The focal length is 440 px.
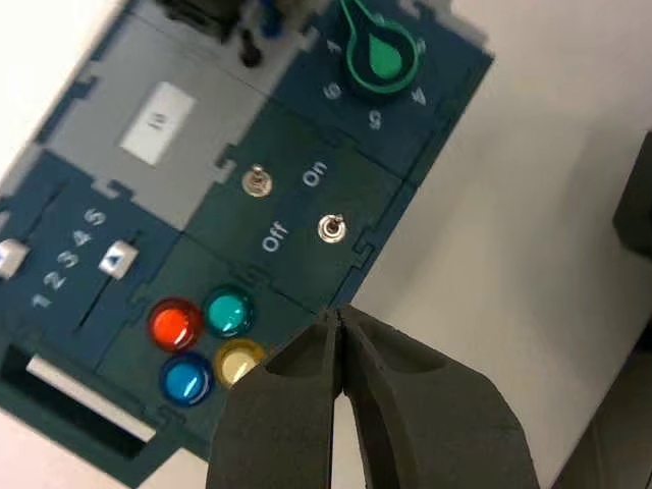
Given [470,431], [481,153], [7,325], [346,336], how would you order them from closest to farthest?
[470,431] < [346,336] < [7,325] < [481,153]

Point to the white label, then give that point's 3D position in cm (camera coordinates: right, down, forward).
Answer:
[157,122], at (-10.5, -7.5, 27.0)

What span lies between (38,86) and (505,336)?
431 mm

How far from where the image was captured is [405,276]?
363 millimetres

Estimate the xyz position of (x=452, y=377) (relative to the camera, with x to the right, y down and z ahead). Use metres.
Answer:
(0.024, 0.026, 0.085)

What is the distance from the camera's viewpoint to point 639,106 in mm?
384

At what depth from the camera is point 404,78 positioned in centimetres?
26.0

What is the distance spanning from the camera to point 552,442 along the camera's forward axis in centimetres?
36.7

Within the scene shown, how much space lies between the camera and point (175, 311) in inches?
10.12

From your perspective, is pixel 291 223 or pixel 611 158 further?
pixel 611 158

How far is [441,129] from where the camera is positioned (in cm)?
28.1

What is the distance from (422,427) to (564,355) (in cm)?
35.6

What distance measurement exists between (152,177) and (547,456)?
0.374 metres

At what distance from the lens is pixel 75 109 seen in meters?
0.266

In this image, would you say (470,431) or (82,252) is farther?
(82,252)

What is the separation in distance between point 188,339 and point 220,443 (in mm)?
201

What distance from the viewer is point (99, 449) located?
26.0cm

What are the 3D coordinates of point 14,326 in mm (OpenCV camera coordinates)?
(-187, 49, 256)

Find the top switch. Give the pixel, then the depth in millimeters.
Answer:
(257, 181), 271 millimeters
